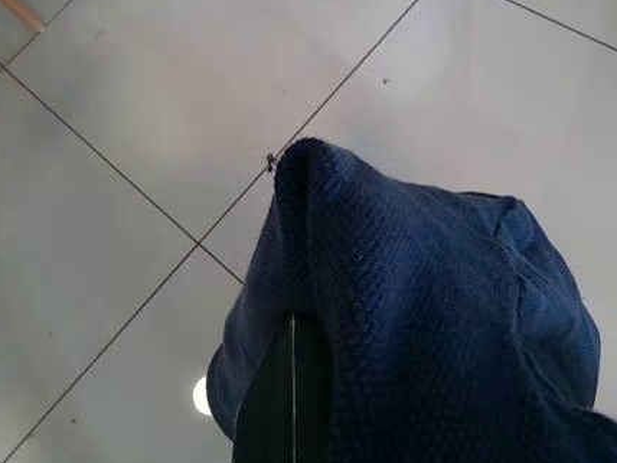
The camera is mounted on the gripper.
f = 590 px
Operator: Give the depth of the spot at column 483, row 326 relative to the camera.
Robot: 79mm.
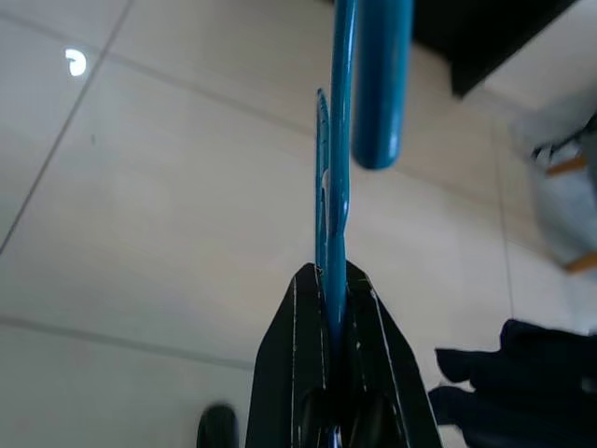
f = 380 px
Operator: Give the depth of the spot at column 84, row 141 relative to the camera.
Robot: 772mm.
